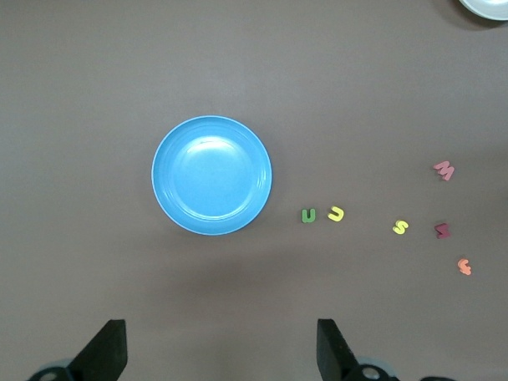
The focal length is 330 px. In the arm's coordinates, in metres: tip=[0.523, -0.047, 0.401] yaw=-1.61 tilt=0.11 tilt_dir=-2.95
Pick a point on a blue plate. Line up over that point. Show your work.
Blue plate: pixel (211, 170)
Spot straight below the gripper: (231, 195)
Offset right in the picture ~ -0.033 m
Offset up in the picture ~ 0.043 m
Picture right, in the arm's axes = (cos(yaw), sin(yaw)) = (cos(-1.61), sin(-1.61)) = (-0.039, -0.999)
Picture up, in the arm's axes = (-sin(yaw), cos(yaw)) = (0.999, -0.039)
Move = offset right * picture right + offset up * picture up = -0.033 * (-0.039, -0.999) + 0.043 * (0.999, -0.039) = (0.044, 0.031) m
Target = tip + move = (0.523, -0.047) + (0.044, 0.031) = (0.567, -0.016) m
Distance to move = sqrt(0.044**2 + 0.031**2) = 0.054 m
Lined up to begin with (within 0.02 m)? 0.054 >= 0.02, so no
